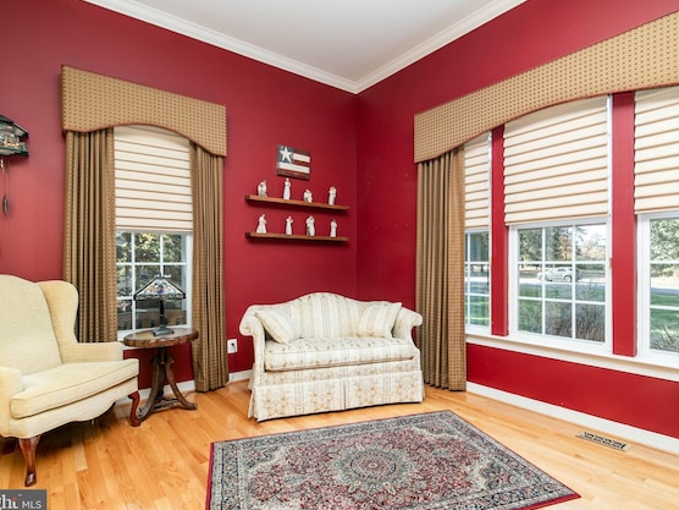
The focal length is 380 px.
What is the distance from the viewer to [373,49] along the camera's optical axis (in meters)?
3.85

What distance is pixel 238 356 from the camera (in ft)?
12.5

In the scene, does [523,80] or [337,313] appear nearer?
[523,80]

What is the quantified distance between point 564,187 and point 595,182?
0.65 feet

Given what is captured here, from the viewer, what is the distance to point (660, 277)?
2372 millimetres

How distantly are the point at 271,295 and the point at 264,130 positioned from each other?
67.5 inches

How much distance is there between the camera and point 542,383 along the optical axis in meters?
2.85

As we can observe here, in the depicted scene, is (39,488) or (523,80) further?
(523,80)

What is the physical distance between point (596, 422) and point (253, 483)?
2.26 meters

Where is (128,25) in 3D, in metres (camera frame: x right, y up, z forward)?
(-1.74, 1.90, 3.24)

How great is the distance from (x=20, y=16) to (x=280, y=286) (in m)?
2.93

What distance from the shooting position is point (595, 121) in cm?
259

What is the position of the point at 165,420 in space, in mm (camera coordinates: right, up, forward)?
(-1263, -1201, 2827)

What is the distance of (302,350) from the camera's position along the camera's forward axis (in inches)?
114

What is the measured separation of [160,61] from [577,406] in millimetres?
4320

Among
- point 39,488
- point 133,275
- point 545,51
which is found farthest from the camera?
point 133,275

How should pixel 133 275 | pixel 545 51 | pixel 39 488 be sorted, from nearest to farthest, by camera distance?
pixel 39 488 → pixel 545 51 → pixel 133 275

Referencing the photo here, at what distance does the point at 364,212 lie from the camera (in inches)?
179

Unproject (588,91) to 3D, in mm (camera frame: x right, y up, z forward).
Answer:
(1683, 1106, 2528)

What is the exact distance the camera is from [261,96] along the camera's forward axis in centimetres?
397

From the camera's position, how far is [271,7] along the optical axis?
321cm

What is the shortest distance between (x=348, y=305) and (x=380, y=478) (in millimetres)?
1787

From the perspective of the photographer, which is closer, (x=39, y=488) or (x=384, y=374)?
(x=39, y=488)
